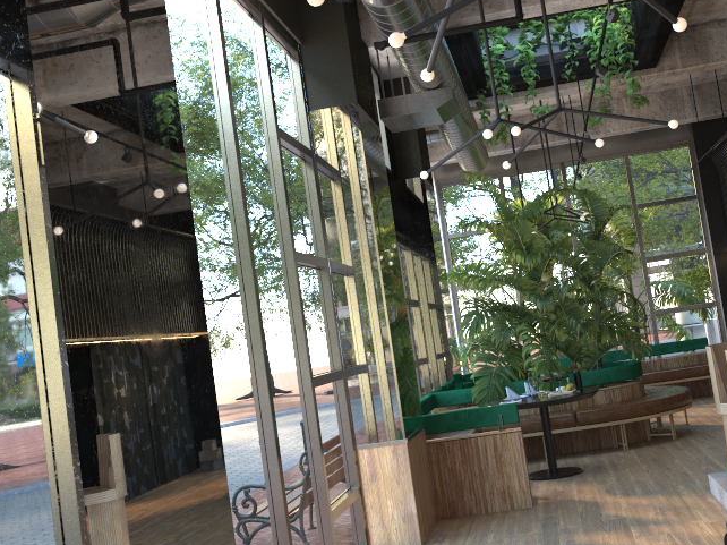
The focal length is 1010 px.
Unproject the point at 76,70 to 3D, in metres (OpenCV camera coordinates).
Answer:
(-0.78, -0.55, 2.76)

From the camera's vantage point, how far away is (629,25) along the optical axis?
948cm

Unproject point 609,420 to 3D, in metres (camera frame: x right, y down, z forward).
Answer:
(2.56, 1.54, 10.34)

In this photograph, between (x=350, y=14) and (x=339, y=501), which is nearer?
(x=339, y=501)

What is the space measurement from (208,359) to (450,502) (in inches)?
203

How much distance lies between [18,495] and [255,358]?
117 inches

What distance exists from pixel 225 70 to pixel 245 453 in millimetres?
2074

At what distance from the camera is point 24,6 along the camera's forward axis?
99.6 inches

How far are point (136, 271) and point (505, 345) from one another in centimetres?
841

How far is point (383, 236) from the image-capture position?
7716mm

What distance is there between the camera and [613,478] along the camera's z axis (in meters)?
8.82

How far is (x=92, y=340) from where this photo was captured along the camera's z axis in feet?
8.57

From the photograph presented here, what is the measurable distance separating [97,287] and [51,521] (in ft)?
1.98

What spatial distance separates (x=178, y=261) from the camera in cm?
330

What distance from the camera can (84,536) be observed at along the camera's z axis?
244 centimetres

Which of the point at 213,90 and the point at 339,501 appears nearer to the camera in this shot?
the point at 213,90

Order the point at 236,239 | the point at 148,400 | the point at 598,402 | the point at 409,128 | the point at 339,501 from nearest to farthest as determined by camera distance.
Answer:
the point at 148,400, the point at 236,239, the point at 339,501, the point at 409,128, the point at 598,402

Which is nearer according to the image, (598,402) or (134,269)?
(134,269)

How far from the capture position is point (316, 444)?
6352 millimetres

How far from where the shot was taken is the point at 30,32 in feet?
8.30

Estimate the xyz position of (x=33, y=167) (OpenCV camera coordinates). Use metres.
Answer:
(-0.81, -0.26, 2.51)

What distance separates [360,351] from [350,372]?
0.55ft

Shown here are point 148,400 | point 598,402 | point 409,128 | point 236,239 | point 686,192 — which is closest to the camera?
point 148,400
